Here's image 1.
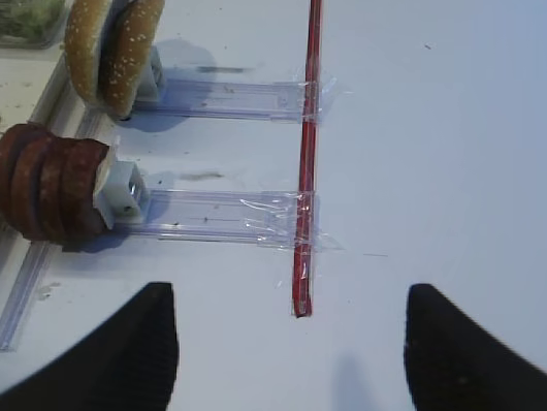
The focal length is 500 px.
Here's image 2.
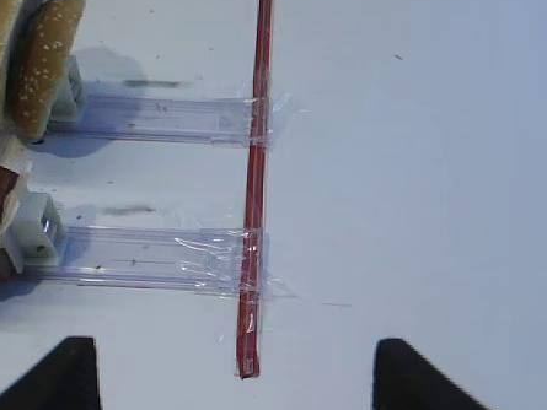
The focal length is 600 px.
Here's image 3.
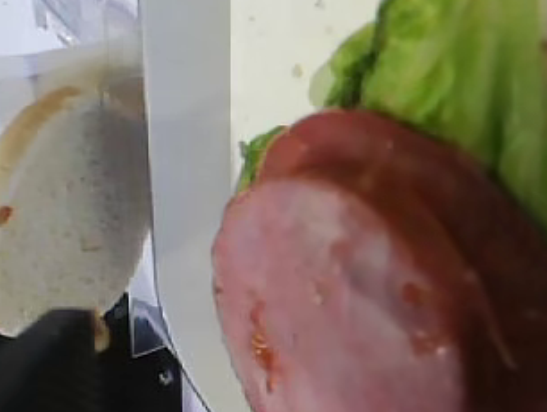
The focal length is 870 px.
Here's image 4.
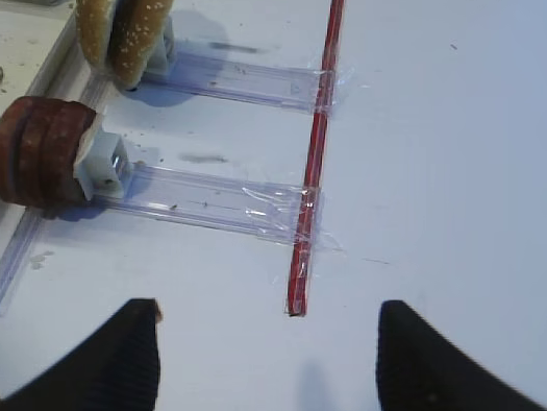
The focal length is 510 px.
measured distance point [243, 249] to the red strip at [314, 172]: 2.9 in.
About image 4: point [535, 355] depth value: 11.3 in.
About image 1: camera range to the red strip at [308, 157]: 14.3 in.
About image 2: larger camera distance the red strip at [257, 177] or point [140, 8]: Point [140, 8].
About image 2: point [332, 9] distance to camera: 18.9 in.
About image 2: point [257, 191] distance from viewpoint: 14.3 in.
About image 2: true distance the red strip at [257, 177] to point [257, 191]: 0.5 in.
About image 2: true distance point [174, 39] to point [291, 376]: 10.7 in.
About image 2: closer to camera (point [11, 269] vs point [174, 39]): Point [11, 269].
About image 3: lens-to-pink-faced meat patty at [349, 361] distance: 5.5 in.
